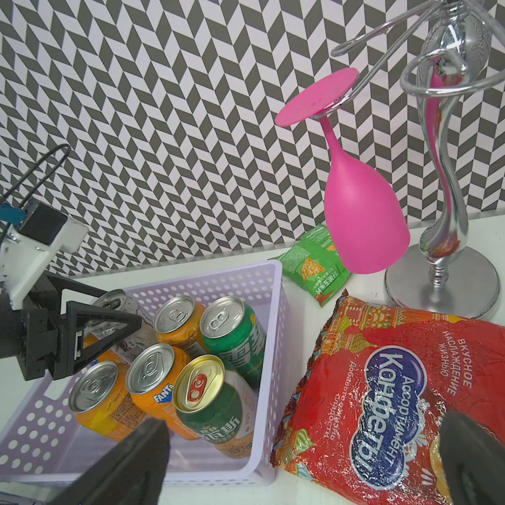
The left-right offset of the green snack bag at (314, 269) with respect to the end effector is 4.0cm to the right.
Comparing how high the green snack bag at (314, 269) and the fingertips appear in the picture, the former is higher.
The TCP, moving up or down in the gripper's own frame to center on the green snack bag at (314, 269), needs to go 12.1cm down.
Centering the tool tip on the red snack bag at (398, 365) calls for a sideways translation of 11.4cm to the right.
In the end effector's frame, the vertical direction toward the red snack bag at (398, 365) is down.
